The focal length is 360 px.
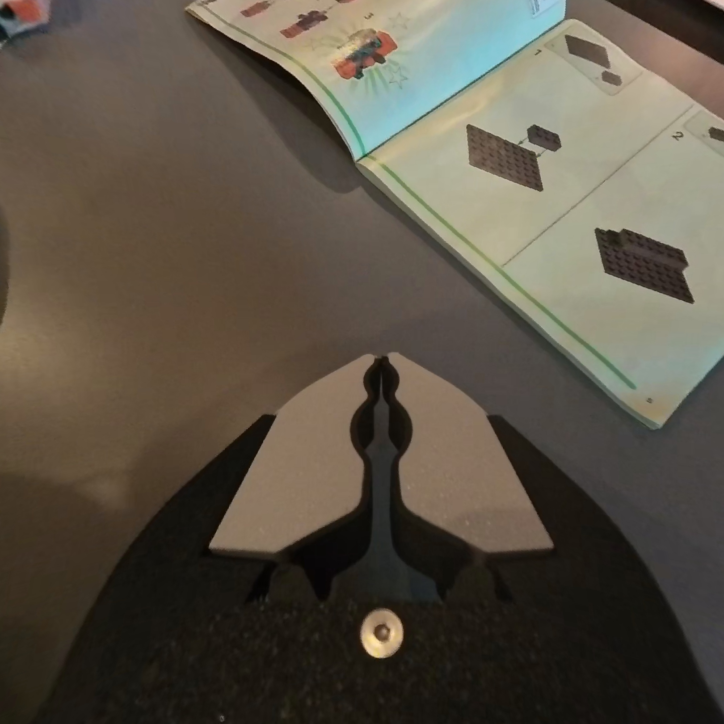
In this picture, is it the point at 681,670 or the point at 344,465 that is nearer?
the point at 681,670

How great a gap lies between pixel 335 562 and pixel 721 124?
302 mm

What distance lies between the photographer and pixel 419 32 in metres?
0.209

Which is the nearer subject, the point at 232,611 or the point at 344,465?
the point at 232,611

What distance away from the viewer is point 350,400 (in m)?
0.101

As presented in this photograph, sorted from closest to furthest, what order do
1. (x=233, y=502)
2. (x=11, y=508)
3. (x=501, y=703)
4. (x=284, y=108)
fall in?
(x=501, y=703) → (x=233, y=502) → (x=11, y=508) → (x=284, y=108)

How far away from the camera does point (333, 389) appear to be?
0.348ft

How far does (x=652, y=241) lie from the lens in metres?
0.178

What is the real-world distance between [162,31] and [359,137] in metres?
0.176

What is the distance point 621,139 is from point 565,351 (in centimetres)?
13.7

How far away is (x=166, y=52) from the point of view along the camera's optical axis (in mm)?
254

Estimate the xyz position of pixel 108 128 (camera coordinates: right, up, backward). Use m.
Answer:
(-0.150, 0.137, -0.232)

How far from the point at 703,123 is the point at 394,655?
0.302 metres

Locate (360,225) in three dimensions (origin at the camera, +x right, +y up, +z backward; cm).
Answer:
(0.0, 7.1, -19.6)

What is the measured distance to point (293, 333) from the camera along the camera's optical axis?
0.176 m

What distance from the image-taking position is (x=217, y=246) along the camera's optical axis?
0.197 m

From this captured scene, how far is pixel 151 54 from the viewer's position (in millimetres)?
255

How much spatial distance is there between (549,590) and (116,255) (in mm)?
232

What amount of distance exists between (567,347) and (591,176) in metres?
0.104

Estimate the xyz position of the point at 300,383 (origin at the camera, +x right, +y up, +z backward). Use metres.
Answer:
(-0.028, -0.011, -0.166)

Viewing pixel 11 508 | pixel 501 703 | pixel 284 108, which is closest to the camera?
pixel 501 703

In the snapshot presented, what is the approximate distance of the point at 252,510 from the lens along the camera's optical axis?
71 mm
